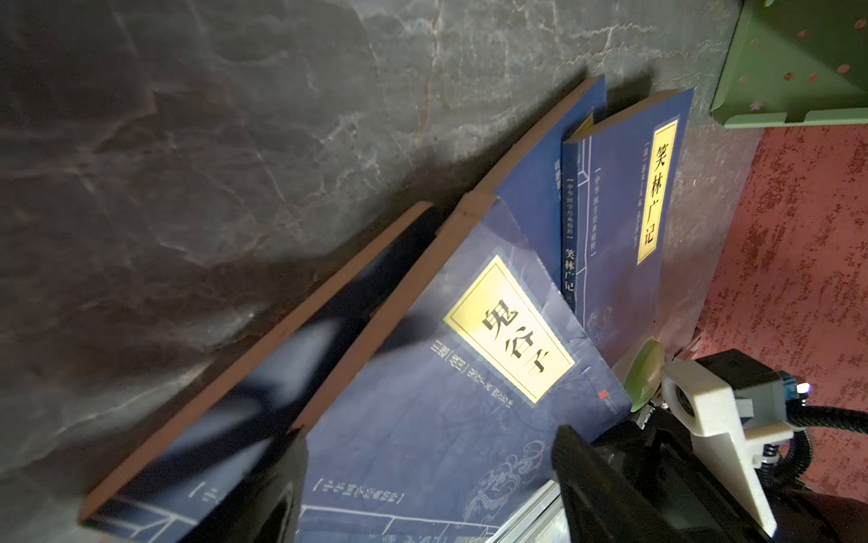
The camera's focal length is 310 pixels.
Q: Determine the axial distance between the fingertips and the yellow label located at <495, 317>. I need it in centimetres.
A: Looks like 4.1cm.
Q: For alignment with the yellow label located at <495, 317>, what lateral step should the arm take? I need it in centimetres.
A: Something like 2.6cm right.
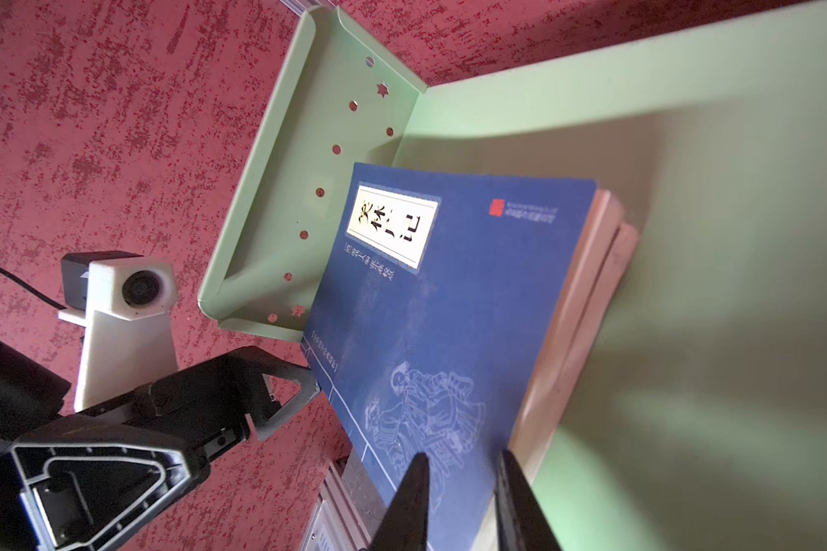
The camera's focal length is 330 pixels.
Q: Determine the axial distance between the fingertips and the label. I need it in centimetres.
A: Looks like 11.1cm.
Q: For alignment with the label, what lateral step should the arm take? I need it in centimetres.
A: Something like 3.6cm left.
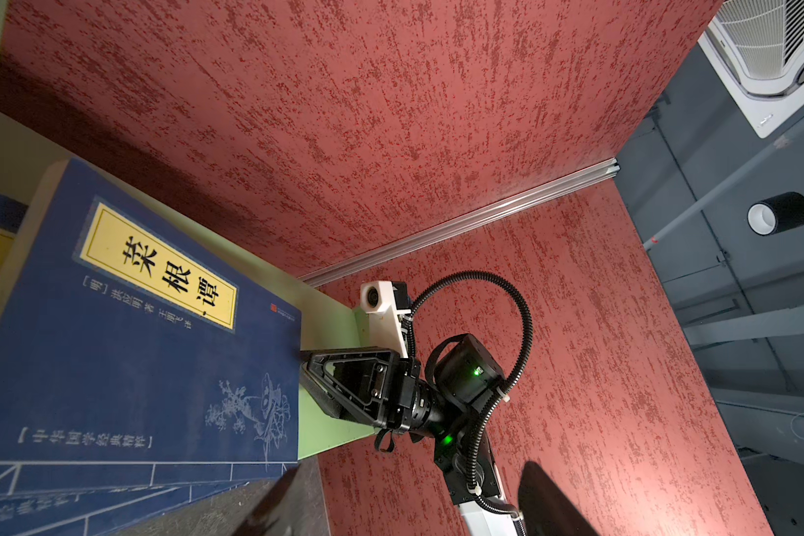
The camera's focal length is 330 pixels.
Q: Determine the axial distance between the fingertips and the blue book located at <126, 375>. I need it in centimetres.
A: Looks like 5.8cm.
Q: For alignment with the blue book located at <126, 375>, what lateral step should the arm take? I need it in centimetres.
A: Something like 13.3cm left.
